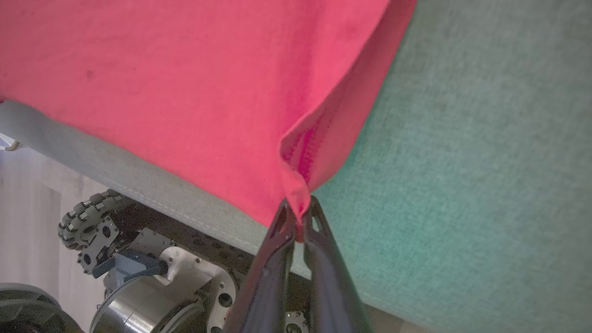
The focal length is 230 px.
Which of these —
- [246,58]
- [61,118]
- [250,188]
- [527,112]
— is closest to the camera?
[527,112]

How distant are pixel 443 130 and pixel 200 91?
0.431 ft

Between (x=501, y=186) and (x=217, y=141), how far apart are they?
0.485 feet

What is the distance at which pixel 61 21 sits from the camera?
0.509 feet

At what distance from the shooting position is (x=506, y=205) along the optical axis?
0.097 meters

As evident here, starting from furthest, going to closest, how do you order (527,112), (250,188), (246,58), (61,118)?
(61,118)
(250,188)
(246,58)
(527,112)

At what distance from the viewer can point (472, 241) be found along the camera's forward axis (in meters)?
0.106

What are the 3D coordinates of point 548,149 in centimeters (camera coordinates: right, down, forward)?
(10.2, -1.4, 8.7)

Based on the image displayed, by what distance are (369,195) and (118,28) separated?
0.616ft

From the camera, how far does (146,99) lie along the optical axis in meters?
0.150

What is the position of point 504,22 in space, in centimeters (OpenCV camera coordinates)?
(8.2, -6.4, 8.4)

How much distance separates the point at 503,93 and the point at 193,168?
0.168 meters

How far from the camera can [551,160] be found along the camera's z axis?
8.8cm

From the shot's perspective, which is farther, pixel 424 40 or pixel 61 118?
pixel 61 118

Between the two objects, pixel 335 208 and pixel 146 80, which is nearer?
pixel 335 208

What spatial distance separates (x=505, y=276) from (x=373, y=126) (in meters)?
0.096

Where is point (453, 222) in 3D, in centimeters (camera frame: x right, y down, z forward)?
(7.4, 1.8, 10.6)

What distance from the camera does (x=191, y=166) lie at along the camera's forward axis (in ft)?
0.500

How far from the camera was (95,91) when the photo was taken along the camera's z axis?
0.532 ft

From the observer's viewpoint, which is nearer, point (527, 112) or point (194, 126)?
point (527, 112)

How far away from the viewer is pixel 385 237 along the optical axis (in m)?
0.119

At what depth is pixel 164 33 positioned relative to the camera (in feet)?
0.429
